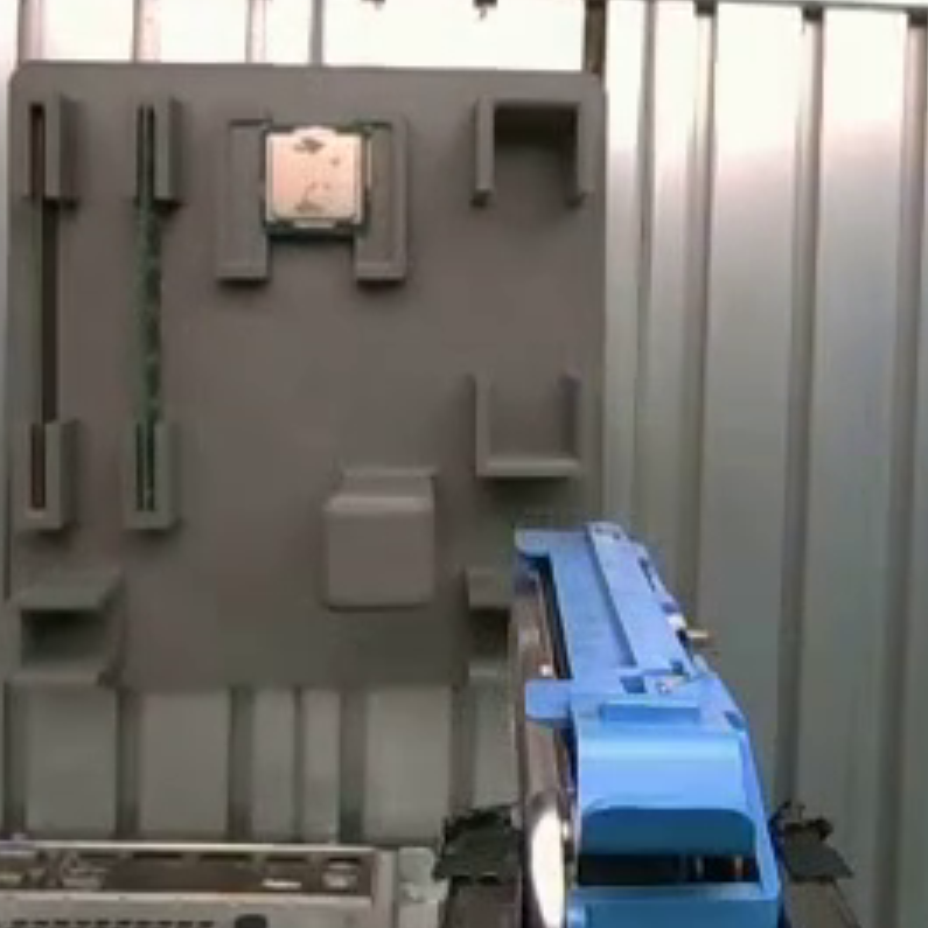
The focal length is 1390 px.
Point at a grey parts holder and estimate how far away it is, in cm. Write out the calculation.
Location: (309, 323)
Opposite edges: (308, 71), (308, 684)
Span in pixels = 684 - 71 = 613 px
Physical span ≈ 21.6 cm
Depth = focal length * physical span / span in pixels = 1390 * 21.6 / 613 = 49.0 cm
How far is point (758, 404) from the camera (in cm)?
50.9
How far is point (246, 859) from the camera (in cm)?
47.5
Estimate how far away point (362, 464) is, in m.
0.49
